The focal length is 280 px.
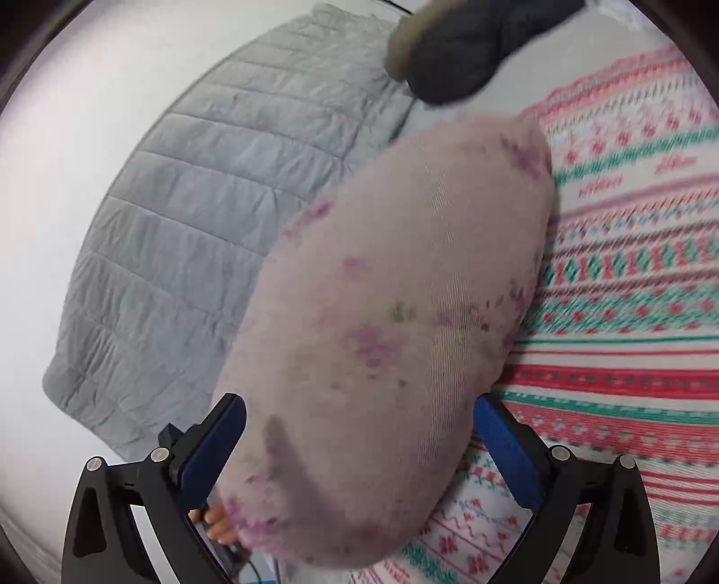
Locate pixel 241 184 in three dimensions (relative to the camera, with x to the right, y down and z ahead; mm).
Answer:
(-216, -234, 428)

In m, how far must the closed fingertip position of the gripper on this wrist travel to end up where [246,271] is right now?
0.359

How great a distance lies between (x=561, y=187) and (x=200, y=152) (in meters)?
0.593

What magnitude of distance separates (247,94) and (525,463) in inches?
29.18

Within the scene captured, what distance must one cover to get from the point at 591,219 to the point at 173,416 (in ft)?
1.953

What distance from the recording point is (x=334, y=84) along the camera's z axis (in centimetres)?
49.2

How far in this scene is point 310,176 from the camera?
457mm

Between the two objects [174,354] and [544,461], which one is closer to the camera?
[544,461]

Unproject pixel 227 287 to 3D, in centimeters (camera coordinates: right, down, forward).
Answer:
(-21.5, -4.4, 40.9)

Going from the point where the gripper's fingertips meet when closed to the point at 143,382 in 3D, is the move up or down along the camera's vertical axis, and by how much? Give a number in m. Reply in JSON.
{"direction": "down", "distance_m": 0.081}

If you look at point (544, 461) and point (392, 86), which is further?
point (392, 86)

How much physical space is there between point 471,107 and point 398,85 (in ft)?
0.863

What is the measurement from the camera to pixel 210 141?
1.380ft

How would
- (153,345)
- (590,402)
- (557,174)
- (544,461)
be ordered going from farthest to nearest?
1. (153,345)
2. (557,174)
3. (590,402)
4. (544,461)

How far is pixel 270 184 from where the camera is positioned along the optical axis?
0.439 meters

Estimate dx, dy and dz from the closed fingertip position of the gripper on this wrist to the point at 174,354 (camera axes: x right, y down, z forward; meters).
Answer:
(-0.308, 0.029, 0.249)

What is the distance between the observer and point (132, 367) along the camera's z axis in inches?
14.01

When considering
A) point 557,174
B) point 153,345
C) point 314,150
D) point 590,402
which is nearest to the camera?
point 590,402

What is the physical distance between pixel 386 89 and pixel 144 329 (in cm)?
75.1

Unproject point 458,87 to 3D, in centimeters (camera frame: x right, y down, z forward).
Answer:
(19.4, -45.1, 38.8)

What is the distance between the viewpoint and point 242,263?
1.369 ft

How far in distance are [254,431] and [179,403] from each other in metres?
0.355

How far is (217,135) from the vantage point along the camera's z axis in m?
0.425

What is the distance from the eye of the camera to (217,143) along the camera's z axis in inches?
16.70

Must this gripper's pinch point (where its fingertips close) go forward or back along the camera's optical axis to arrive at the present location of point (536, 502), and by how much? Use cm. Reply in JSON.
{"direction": "back", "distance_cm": 7.7}

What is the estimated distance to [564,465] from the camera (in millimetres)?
56

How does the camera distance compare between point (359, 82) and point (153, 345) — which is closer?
point (153, 345)
